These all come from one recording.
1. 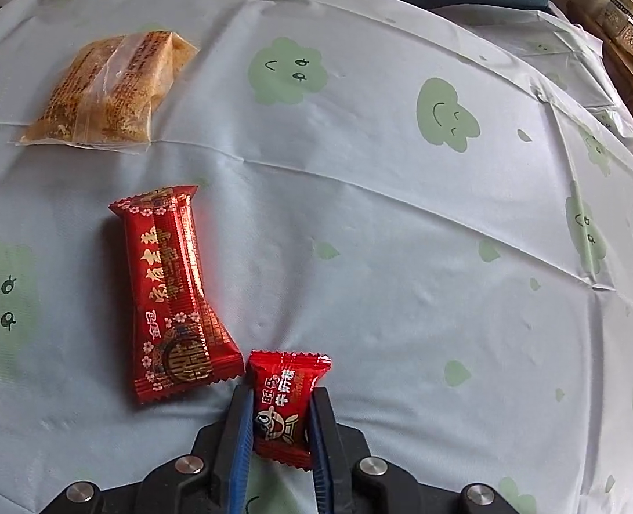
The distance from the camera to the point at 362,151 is 171 millimeters.
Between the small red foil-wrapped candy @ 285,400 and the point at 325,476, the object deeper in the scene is the small red foil-wrapped candy @ 285,400.
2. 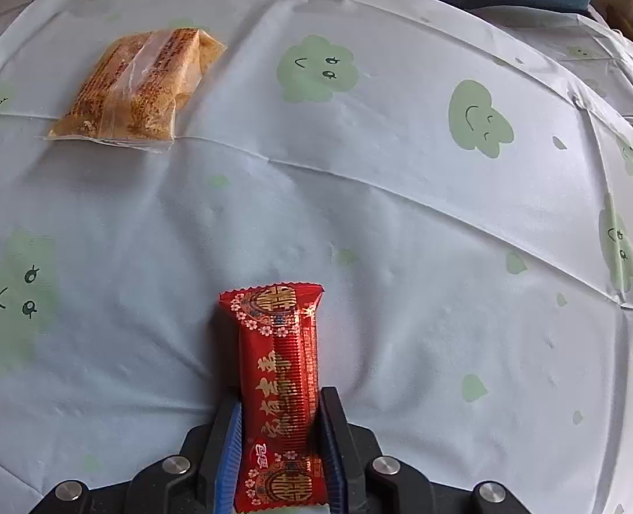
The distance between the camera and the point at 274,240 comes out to 140 millimeters.
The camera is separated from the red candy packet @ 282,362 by 108 millimeters.
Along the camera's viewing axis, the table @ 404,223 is 151 millimeters out.
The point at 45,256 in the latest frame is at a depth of 122 millimeters.
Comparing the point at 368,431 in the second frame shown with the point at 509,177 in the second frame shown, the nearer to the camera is the point at 368,431 in the second frame shown.
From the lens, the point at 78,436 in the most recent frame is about 97 millimeters away.
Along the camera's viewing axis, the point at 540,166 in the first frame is 208 millimeters out.
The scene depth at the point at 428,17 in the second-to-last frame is 259 millimeters.
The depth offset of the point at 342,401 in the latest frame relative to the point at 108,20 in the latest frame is -69 millimeters.
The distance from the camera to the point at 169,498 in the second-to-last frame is 57 millimeters.
